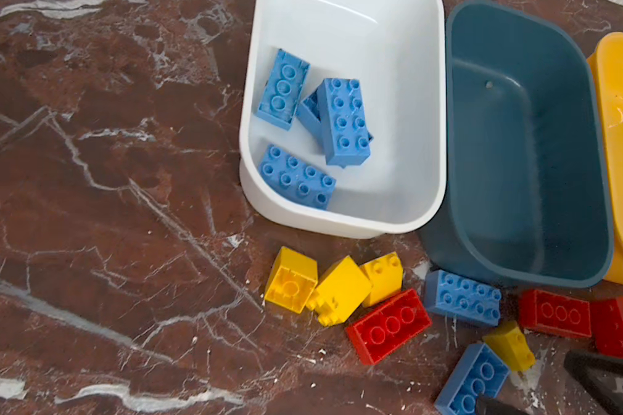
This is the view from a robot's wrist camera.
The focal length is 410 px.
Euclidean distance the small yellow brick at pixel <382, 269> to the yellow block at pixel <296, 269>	0.07 meters.
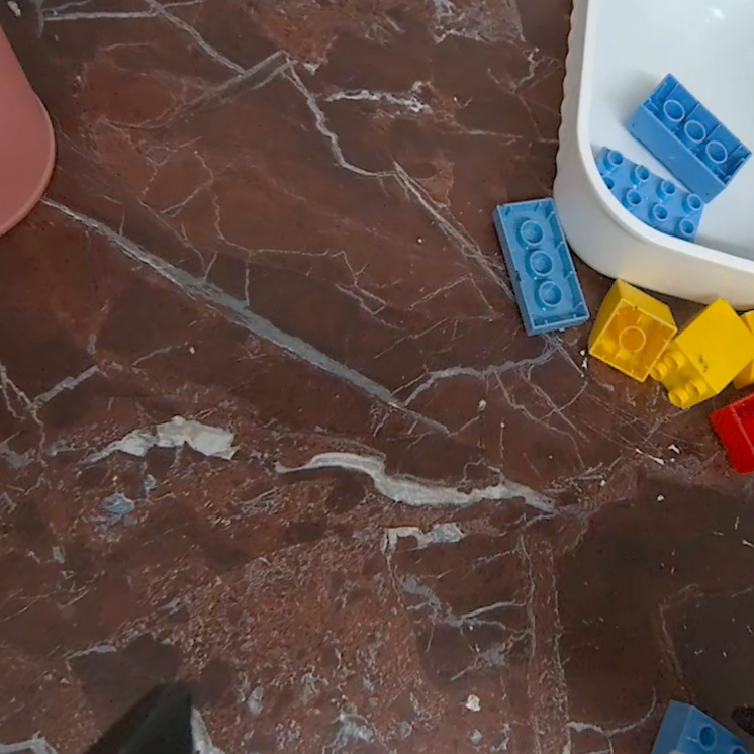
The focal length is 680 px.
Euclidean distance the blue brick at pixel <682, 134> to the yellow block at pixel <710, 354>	0.12 meters.
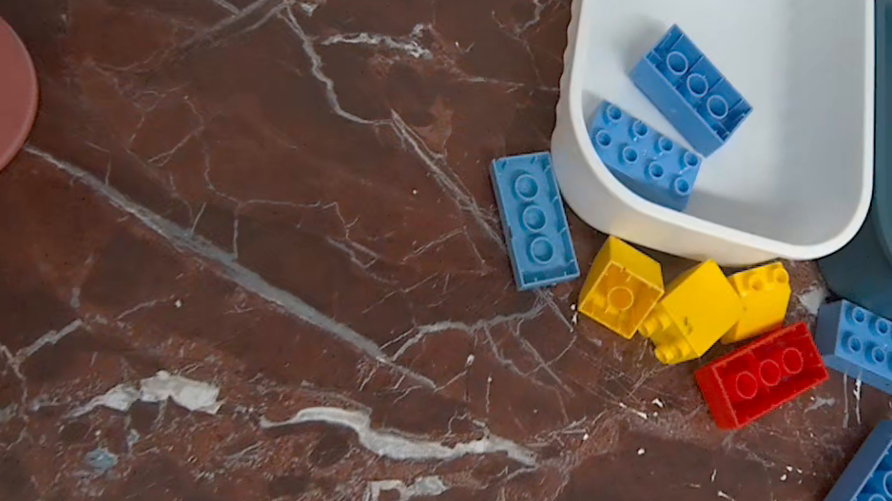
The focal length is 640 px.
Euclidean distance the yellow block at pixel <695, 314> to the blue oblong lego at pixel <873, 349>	0.12 meters.
